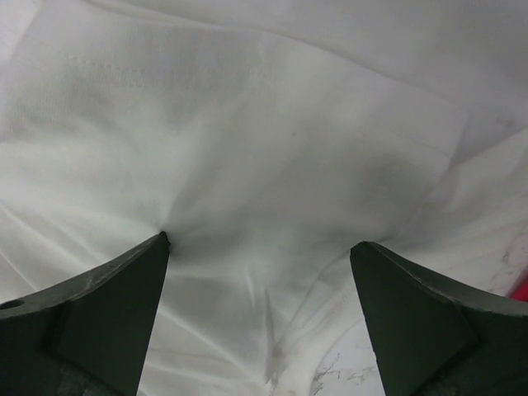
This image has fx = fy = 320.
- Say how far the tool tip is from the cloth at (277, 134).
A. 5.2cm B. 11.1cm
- A
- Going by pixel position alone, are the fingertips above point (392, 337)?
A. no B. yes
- B
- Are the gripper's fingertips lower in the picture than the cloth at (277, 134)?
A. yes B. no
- A
